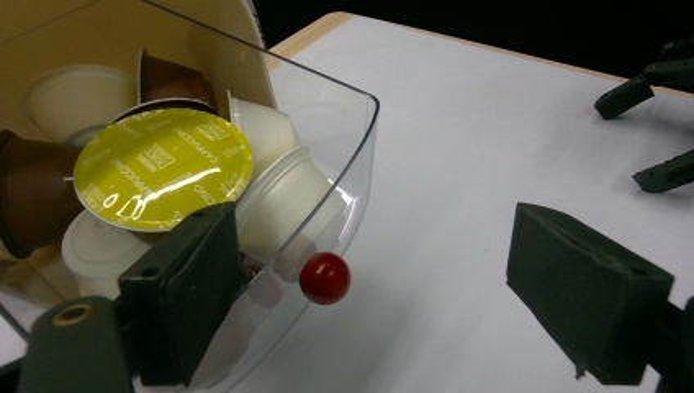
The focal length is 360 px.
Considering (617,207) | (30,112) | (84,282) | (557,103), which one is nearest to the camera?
(84,282)

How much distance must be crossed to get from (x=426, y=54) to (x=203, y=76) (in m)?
0.343

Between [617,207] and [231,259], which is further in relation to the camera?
[617,207]

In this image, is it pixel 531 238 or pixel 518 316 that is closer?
pixel 531 238

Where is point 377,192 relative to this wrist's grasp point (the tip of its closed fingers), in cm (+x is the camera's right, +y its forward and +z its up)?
(1.6, 19.4, 1.1)

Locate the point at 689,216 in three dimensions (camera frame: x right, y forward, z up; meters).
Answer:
(0.254, 0.262, -0.015)

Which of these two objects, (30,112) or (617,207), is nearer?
(30,112)

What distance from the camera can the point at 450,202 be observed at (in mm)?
293

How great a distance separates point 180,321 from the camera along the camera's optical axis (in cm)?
6.7

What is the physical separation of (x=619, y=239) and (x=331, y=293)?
0.253 metres

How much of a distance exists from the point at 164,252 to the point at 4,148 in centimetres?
11.0

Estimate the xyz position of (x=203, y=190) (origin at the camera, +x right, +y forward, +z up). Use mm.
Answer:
(-40, 98, 2)

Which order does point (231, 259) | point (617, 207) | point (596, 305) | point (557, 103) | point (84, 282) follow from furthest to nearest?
point (557, 103)
point (617, 207)
point (84, 282)
point (231, 259)
point (596, 305)

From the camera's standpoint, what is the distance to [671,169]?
0.255 meters

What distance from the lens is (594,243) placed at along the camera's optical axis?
72mm

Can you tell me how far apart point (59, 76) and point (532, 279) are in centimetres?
19.0

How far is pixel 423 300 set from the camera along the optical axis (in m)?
0.242

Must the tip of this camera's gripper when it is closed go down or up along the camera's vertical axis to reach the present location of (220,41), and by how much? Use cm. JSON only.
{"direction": "up", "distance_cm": 7.8}

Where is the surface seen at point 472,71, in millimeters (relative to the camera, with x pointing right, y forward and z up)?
(146, 414, 147)

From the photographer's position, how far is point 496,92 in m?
0.384

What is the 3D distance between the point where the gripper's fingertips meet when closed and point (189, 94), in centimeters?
10.7

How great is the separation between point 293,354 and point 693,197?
321 mm

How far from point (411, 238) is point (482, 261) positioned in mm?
53

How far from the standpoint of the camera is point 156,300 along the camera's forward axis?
62 mm

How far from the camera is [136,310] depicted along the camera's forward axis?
0.063 meters

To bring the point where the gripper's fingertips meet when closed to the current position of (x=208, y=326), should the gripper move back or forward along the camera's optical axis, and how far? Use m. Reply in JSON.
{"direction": "back", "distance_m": 0.036}

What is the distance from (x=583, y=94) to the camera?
367mm
